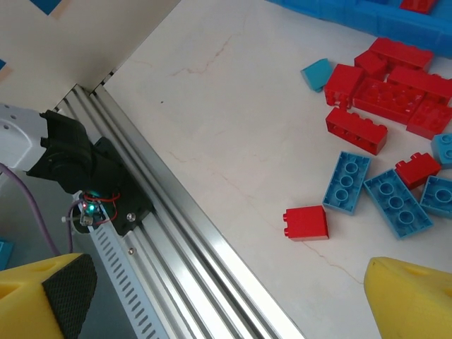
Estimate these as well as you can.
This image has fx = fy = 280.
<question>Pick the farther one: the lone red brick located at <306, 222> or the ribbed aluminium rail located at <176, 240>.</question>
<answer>the ribbed aluminium rail</answer>
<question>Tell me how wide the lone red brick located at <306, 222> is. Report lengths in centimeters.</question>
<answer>4.3 cm</answer>
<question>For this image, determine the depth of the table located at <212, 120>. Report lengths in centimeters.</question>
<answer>43.3 cm</answer>
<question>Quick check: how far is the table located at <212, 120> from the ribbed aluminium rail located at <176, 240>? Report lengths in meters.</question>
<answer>0.188 m</answer>
